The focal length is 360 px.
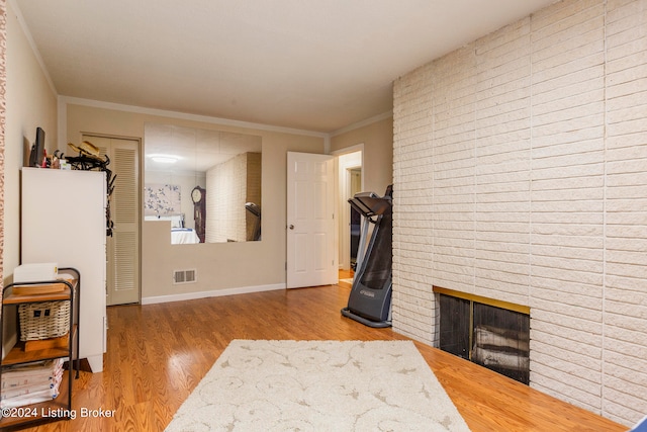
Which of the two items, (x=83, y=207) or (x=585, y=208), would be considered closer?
(x=585, y=208)

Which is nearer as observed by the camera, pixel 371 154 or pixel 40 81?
pixel 40 81

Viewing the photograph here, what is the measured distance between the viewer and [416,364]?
105 inches

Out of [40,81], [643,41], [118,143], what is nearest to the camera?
[643,41]

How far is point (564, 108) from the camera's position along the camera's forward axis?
2.20 meters

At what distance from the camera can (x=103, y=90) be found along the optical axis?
383cm

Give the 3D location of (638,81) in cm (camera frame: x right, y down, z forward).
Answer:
(168, -72, 190)

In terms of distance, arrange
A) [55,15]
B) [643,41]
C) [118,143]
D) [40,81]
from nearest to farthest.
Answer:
1. [643,41]
2. [55,15]
3. [40,81]
4. [118,143]

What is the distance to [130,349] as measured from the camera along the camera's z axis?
296 cm

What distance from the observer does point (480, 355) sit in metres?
2.75

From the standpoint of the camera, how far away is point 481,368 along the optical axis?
2652mm

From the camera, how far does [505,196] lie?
2525mm

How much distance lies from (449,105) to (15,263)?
3.32 metres

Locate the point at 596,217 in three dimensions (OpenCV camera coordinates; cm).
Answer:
(157, 1, 206)

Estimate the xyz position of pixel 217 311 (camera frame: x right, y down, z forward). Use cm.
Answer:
(-122, 110, 414)

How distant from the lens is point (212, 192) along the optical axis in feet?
15.6

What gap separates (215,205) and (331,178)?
75.3 inches

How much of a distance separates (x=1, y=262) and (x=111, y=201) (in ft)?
9.08

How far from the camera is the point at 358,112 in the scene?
467 cm

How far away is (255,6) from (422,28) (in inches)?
46.4

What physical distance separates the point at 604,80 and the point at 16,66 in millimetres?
3605

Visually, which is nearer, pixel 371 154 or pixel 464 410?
pixel 464 410

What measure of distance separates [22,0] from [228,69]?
1.46 meters
